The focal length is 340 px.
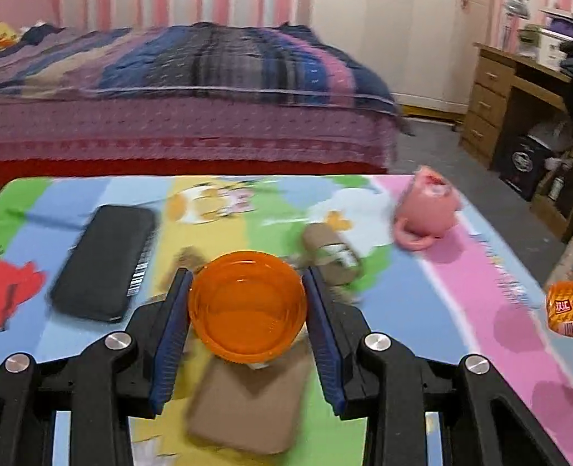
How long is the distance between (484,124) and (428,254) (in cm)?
199.9

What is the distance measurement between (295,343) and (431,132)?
2.429m

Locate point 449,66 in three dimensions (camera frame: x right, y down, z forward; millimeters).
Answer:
(1365, -1286, 2327)

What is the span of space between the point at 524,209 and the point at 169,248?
1863mm

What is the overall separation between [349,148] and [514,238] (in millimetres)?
915

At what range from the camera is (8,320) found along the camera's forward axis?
0.235 metres

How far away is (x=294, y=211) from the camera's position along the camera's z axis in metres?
0.419

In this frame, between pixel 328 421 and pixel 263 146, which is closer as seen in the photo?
pixel 328 421

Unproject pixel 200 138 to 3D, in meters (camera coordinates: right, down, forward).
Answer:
(-0.275, -0.302, 1.052)

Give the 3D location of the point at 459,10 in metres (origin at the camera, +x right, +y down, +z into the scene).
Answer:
(1.443, -1.676, 2.051)

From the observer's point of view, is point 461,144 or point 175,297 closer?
point 175,297

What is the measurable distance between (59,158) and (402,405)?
128.9 cm

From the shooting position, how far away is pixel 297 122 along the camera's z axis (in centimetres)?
106.1

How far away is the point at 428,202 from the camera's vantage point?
1.225 ft

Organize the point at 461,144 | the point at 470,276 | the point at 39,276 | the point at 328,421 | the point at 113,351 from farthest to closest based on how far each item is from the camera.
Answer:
the point at 461,144, the point at 470,276, the point at 39,276, the point at 328,421, the point at 113,351

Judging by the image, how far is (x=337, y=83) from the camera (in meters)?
1.023

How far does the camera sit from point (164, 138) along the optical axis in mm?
1034

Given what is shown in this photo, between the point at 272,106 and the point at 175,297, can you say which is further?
the point at 272,106

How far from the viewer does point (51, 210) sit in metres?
0.360

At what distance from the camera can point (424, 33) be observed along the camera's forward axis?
2.159 meters

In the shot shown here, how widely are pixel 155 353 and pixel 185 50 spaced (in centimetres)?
130.7

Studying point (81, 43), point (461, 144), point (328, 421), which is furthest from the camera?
point (461, 144)

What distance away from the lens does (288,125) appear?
41.86 inches
